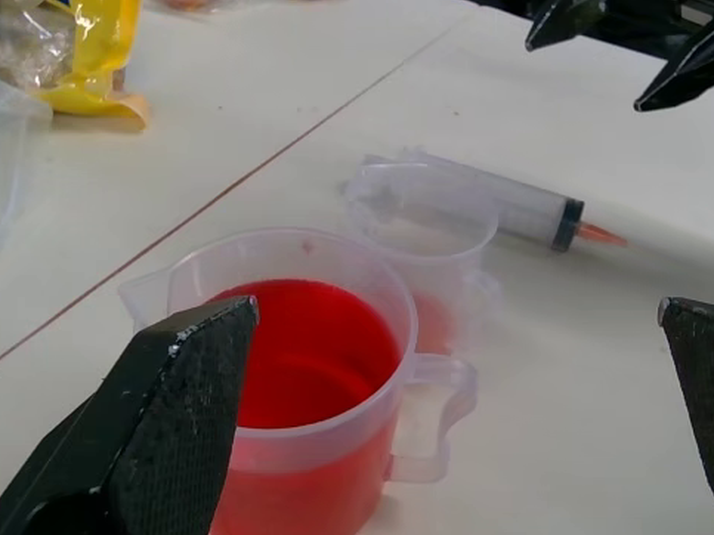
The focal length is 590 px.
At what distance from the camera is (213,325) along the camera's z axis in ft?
0.278

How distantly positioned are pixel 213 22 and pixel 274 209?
1.028ft

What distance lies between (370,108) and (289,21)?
19.6 centimetres

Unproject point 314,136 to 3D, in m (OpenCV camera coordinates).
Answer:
(-0.034, -0.104, 0.471)

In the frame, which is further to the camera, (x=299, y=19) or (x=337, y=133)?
(x=299, y=19)

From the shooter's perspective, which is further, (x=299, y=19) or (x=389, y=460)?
(x=299, y=19)

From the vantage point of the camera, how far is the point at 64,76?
1.404 ft

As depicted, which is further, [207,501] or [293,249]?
[293,249]

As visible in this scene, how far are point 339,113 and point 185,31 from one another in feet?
0.671

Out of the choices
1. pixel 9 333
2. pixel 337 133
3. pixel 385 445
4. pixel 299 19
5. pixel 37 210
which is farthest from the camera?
pixel 299 19

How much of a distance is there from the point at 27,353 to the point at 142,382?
0.883 feet

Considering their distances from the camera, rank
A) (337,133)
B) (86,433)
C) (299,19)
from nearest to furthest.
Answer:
(86,433)
(337,133)
(299,19)

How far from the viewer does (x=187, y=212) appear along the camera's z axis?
1.288 feet

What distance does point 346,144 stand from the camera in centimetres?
46.5

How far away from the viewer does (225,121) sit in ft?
1.565

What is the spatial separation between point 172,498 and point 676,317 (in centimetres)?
8.1

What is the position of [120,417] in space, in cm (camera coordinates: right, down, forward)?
(-2.5, 1.6, 6.5)

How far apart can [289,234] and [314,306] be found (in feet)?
0.105

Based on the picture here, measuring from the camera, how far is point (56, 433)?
0.214 feet

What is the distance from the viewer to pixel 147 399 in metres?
0.066

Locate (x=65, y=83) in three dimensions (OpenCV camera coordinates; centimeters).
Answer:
(-20.5, -13.0, 42.8)

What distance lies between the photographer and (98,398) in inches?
2.69

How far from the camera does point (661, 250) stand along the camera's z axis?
15.57 inches
